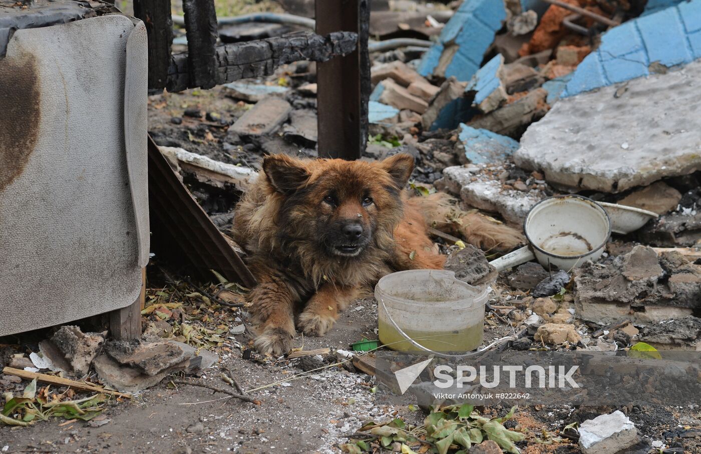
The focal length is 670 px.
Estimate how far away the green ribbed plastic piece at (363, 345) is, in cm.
436.3
